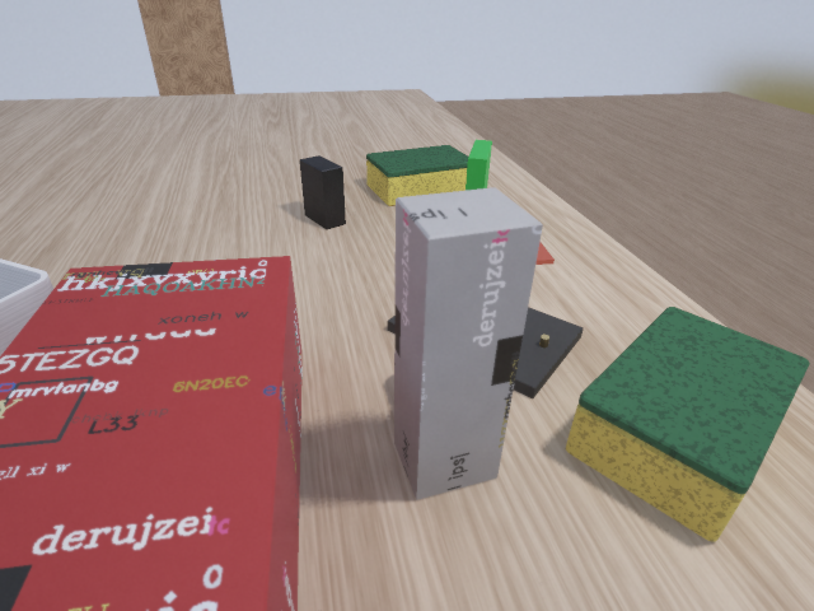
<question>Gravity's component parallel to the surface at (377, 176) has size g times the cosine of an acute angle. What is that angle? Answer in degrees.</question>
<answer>1</answer>
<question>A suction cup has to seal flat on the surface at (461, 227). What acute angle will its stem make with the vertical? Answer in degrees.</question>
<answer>2</answer>
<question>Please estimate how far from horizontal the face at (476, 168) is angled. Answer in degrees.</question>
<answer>90</answer>
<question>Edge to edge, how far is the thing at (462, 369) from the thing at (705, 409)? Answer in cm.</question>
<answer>4.0</answer>
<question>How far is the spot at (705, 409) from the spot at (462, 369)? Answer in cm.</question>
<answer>12.1</answer>
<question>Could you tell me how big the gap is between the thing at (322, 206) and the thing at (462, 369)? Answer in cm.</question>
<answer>26.2</answer>
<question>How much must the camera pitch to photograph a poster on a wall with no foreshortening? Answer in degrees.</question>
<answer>33</answer>
